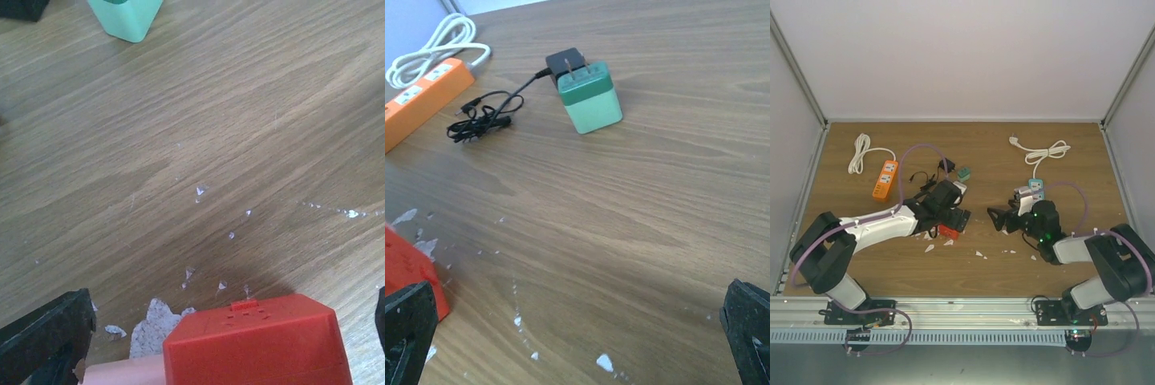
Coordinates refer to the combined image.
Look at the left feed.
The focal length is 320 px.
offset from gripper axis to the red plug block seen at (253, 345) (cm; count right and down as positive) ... 0.6, 1.4
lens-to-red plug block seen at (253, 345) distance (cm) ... 10.0
